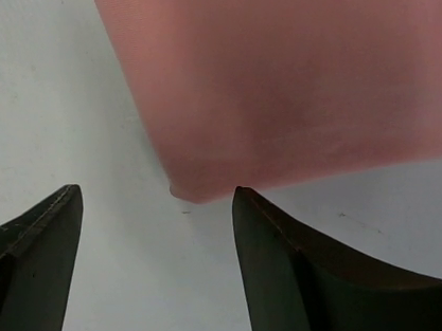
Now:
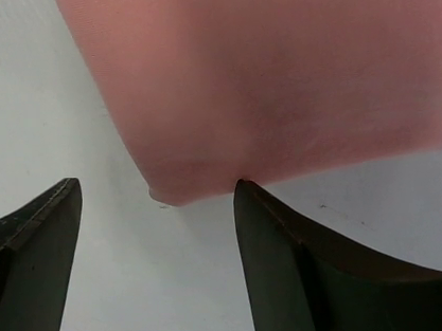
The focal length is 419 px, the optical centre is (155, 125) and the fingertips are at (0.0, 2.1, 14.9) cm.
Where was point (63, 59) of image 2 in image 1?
[96, 66]
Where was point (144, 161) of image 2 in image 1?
[168, 159]
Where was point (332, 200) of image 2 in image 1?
[348, 208]
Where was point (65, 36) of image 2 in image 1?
[100, 44]
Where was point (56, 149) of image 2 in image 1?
[84, 154]
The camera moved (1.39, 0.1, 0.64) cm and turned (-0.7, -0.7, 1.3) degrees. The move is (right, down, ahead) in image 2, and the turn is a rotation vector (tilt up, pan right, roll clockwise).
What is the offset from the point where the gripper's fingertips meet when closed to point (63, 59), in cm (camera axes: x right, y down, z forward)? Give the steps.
Match in image 1: (96, 66)
Lens distortion: small
Without the rotation = (96, 66) rotated by (0.7, 0.7, -1.3) degrees = (100, 62)
Parallax in x = 100 - 63 = 37 px
Pixels from centre = 100 - 155 = -55 px
Depth = (focal length * move right - pixels from centre * move ahead) / parallax = (419 * 1.39 - (-55) * 0.64) / 37 = (582.41 - (-35.2)) / 37 = 617.61 / 37 = 16.7 cm
Right of the camera = (x - centre x) * depth / focal length = (63 - 155) * 16.7 / 419 = -3.7 cm
Down from the camera = (y - centre y) * depth / focal length = (59 - 125) * 16.7 / 419 = -2.6 cm
From the fingertips = (right, down, depth) - fingertips = (-3.7, -2.6, 16.7) - (0.0, 2.1, 14.9) = (-3.7, -4.7, 1.8) cm
Between the fingers? no
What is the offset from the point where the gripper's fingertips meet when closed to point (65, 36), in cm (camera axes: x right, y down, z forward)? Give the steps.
Match in image 1: (100, 44)
Lens distortion: small
Without the rotation = (100, 44) rotated by (0.7, 0.7, -1.3) degrees = (103, 40)
Parallax in x = 103 - 65 = 38 px
Pixels from centre = 103 - 155 = -52 px
Depth = (focal length * move right - pixels from centre * move ahead) / parallax = (419 * 1.39 - (-52) * 0.64) / 38 = (582.41 - (-33.28)) / 38 = 615.69 / 38 = 16.2 cm
Right of the camera = (x - centre x) * depth / focal length = (65 - 155) * 16.2 / 419 = -3.5 cm
Down from the camera = (y - centre y) * depth / focal length = (36 - 125) * 16.2 / 419 = -3.4 cm
From the fingertips = (right, down, depth) - fingertips = (-3.5, -3.4, 16.2) - (0.0, 2.1, 14.9) = (-3.5, -5.5, 1.3) cm
Between the fingers? no
